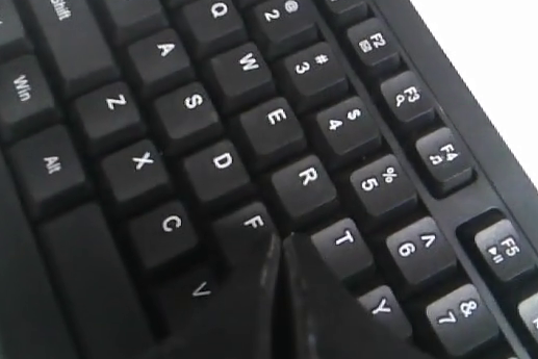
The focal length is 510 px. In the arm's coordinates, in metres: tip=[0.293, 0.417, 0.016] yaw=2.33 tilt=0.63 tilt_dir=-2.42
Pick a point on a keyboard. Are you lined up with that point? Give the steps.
Keyboard: pixel (193, 103)
Where the gripper would land if lowered straight down: (278, 299)
Error right in the picture ≈ -0.024 m
Error up in the picture ≈ 0.052 m
Picture right, in the arm's axes = (cos(yaw), sin(yaw)) = (cos(2.33), sin(2.33)) = (-0.688, 0.725)
Picture up, in the arm's axes = (-sin(yaw), cos(yaw)) = (-0.725, -0.688)
Move = error right × picture right + error up × picture up = -0.024 × (-0.688, 0.725) + 0.052 × (-0.725, -0.688) = (-0.021, -0.053) m
New position = tip + move = (0.293, 0.417) + (-0.021, -0.053) = (0.272, 0.364) m
Length of the move = √((-0.021)² + (-0.053)²) = 0.057 m
Lined up (within 0.02 m)? 0.057 ≥ 0.02, so no
